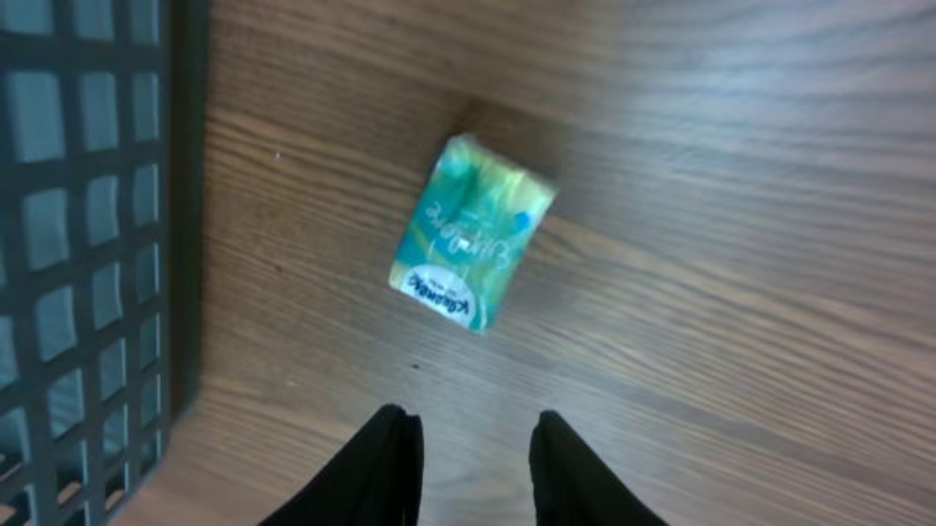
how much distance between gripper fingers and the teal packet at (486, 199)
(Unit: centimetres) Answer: 11 cm
